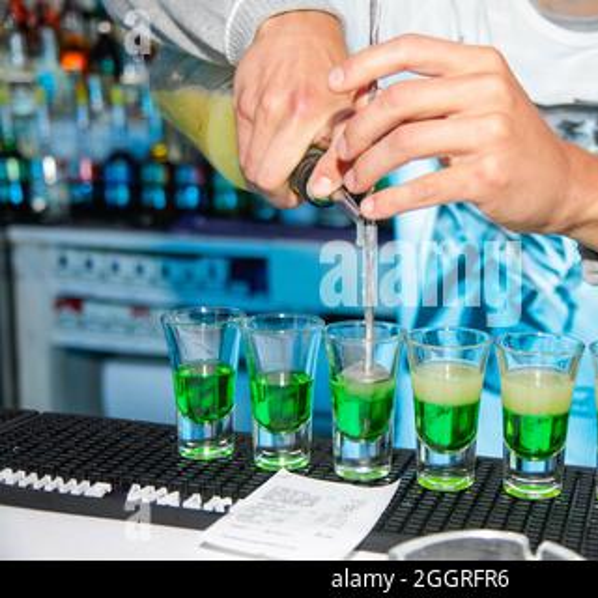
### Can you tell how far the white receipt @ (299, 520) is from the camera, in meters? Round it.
About 0.76 m.

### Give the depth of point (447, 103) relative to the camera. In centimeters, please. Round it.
About 74 cm.

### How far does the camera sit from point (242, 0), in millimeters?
About 894 mm.

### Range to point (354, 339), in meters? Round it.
About 0.81 m.

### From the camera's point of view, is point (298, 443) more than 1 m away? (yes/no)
No.

